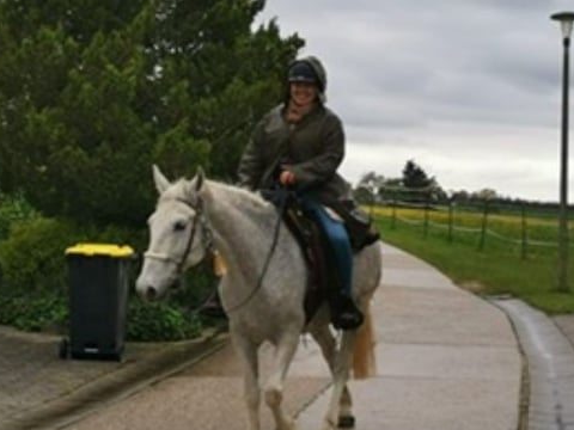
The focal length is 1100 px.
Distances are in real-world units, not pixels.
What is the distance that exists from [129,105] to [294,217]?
17.4ft

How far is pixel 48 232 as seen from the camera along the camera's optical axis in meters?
11.9

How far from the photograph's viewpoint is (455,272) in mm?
19828

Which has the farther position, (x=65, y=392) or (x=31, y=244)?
(x=31, y=244)

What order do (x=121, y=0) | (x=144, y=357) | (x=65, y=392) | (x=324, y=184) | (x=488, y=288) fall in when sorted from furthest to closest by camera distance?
(x=488, y=288) > (x=121, y=0) > (x=144, y=357) > (x=65, y=392) > (x=324, y=184)

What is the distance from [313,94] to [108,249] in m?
3.97

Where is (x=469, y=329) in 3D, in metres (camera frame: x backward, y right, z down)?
(-12.47, 2.08, 1.30)

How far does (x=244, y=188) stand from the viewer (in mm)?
6783

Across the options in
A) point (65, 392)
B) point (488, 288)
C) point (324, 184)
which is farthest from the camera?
point (488, 288)

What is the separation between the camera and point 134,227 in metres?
11.7

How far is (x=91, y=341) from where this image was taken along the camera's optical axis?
395 inches

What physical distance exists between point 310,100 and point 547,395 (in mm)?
3641

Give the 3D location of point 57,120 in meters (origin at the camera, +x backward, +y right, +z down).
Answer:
(-11.24, -2.34, -0.97)

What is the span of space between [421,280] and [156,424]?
11220 mm

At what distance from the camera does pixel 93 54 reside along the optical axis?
1111 cm

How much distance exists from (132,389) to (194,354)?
6.36 feet

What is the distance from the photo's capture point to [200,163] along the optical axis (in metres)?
11.0

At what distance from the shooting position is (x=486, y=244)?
84.6 feet

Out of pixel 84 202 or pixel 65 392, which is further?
pixel 84 202

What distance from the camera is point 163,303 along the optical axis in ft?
38.4

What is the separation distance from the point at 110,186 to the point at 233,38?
316 cm

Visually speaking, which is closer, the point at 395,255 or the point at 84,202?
the point at 84,202

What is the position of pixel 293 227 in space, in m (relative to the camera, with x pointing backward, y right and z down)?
(-6.43, 0.04, 0.07)
